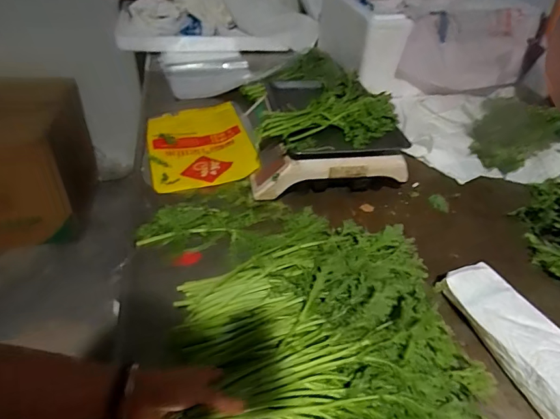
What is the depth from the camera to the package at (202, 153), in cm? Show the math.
Opposite edges: (148, 163), (253, 143)
Real size across the line of sight ≈ 25.2 cm
Apparent size = √((253 − 148)² + (163 − 143)²) = 107 px
Focal length ≈ 420 px
Distance from the camera = focal length × real size / apparent size = 420 × 25.2 / 107 = 98.9 cm
